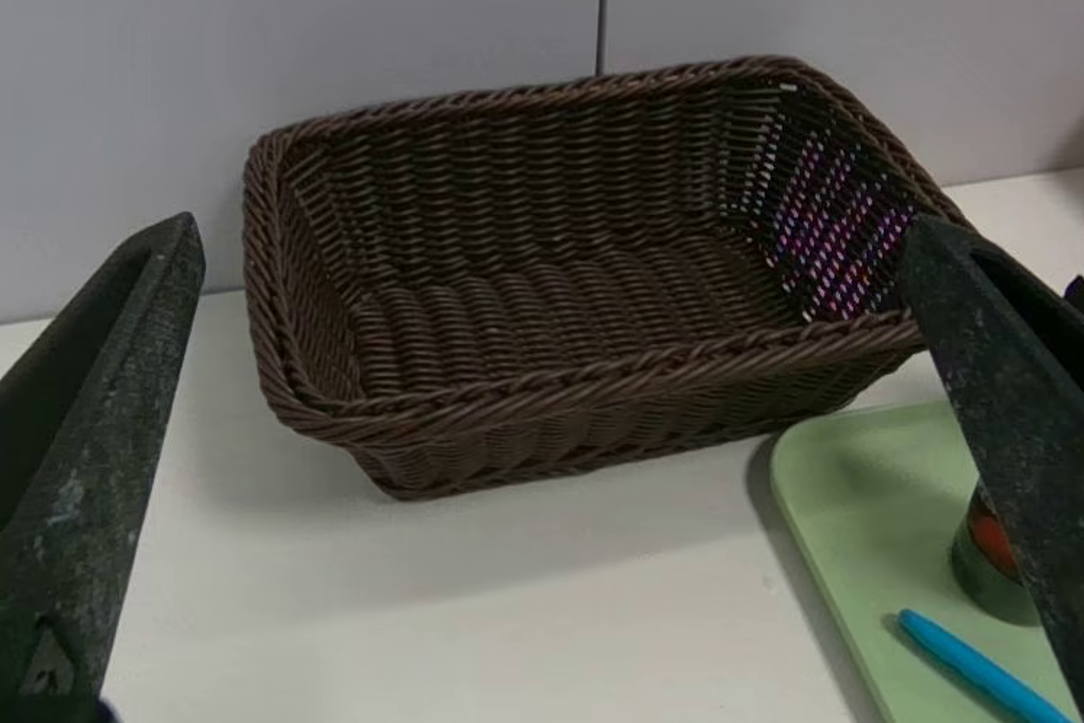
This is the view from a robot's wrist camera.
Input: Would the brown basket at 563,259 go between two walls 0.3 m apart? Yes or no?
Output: yes
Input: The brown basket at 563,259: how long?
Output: It's 29.7 cm long.
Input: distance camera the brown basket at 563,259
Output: Depth: 51.9 cm.
